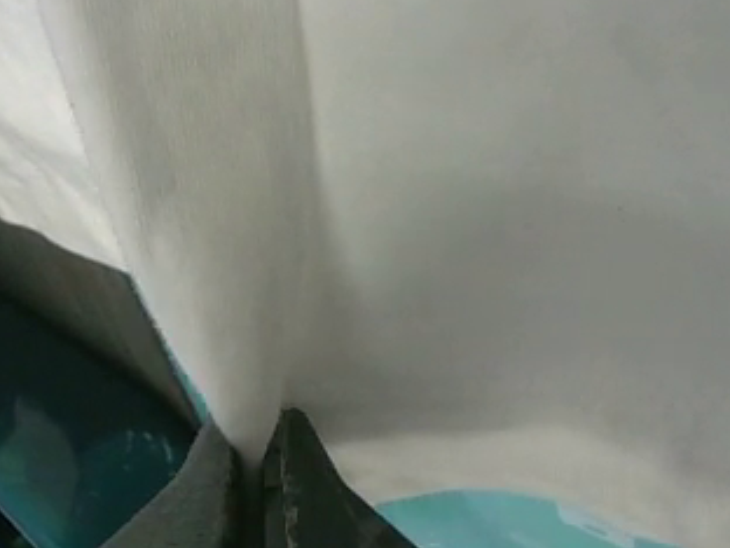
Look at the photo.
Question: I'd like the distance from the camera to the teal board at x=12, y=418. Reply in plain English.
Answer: 0.328 m from the camera.

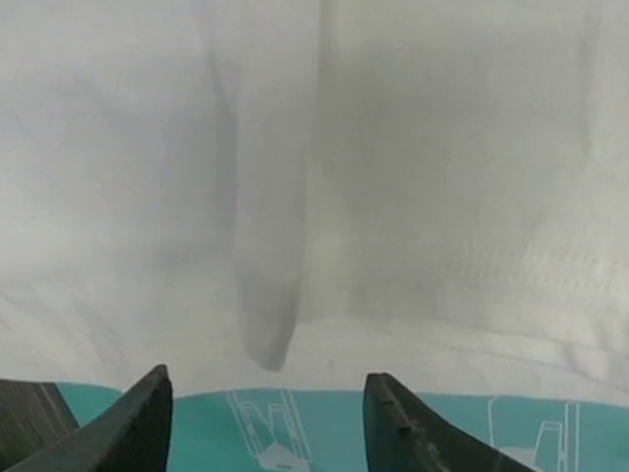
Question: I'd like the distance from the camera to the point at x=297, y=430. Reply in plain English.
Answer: 0.213 m from the camera.

